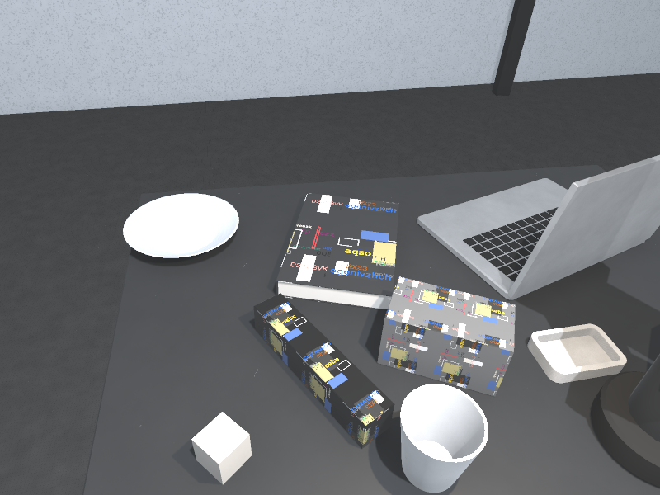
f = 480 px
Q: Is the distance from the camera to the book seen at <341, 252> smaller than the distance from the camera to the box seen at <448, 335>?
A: no
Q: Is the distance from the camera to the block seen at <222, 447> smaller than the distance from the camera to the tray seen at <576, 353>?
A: yes
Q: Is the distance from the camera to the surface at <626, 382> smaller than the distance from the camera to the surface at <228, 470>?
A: no
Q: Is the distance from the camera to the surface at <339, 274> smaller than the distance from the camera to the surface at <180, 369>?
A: no
